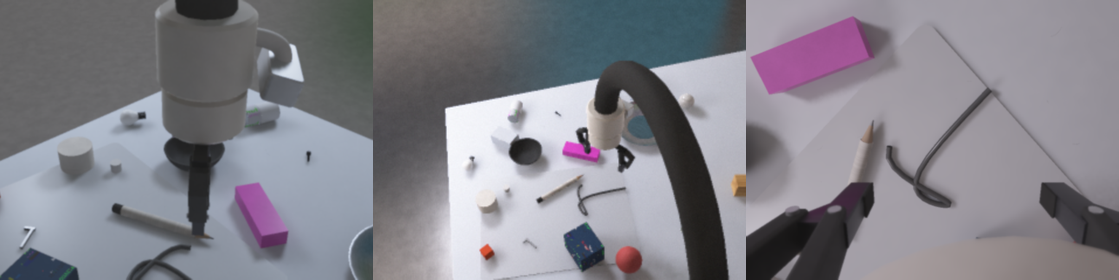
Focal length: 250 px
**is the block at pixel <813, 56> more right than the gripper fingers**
No.

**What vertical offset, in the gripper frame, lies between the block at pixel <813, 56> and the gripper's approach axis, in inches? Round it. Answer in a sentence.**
Moving 3 inches up aligns it.

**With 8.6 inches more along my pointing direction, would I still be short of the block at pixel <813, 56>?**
No.

